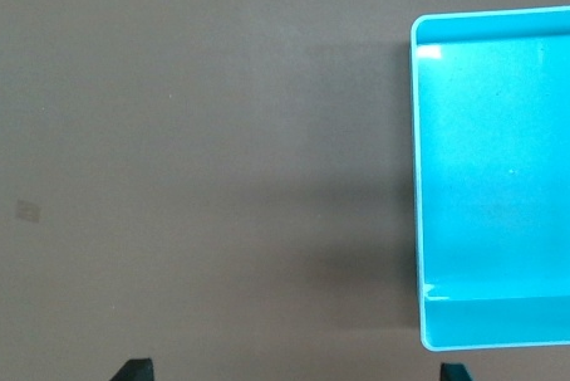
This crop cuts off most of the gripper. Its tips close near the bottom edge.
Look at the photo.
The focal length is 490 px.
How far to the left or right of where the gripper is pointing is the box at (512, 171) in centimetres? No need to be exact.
right by 22 cm

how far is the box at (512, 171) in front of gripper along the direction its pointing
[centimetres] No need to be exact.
approximately 39 cm

